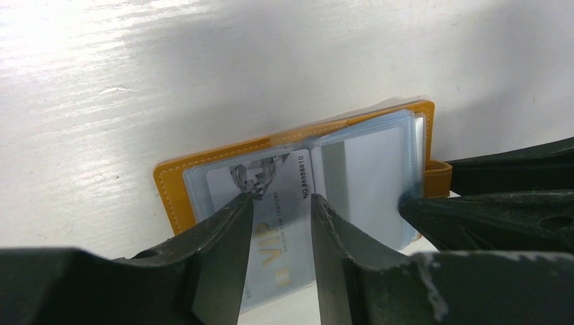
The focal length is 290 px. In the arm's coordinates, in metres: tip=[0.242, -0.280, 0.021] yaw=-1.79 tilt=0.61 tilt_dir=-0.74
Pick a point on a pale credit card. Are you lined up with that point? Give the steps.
Pale credit card: pixel (273, 177)
Spot straight below the gripper: (279, 194)
Gap right in the image ≈ -0.003 m
Gap up in the image ≈ 0.010 m
Image right, in the arm's axes = (cos(yaw), sin(yaw)) = (cos(-1.79), sin(-1.79)) = (-0.217, -0.976)
Image up, in the arm's axes = (-sin(yaw), cos(yaw)) = (0.976, -0.217)
Move = gap right × image right + gap up × image up = -0.003 × (-0.217, -0.976) + 0.010 × (0.976, -0.217) = (0.010, 0.001) m
New position = tip + move = (0.242, -0.280) + (0.010, 0.001) = (0.252, -0.279) m
Distance to move = √(0.010² + 0.001²) = 0.010 m
Lined up (within 0.02 m)? 0.010 < 0.02, so yes
